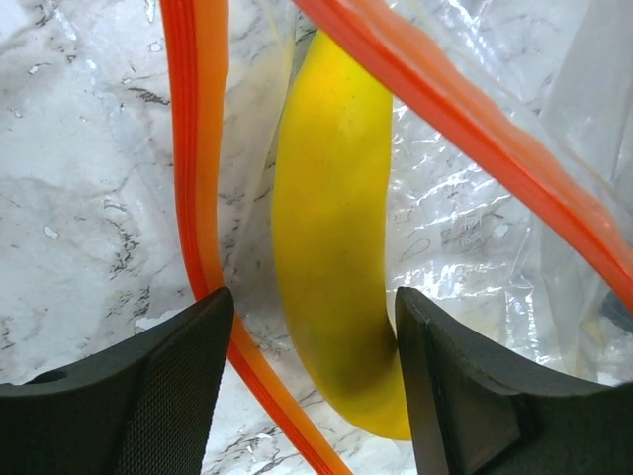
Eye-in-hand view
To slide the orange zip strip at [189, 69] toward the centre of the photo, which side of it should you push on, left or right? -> left
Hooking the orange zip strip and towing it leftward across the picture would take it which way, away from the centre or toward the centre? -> away from the centre
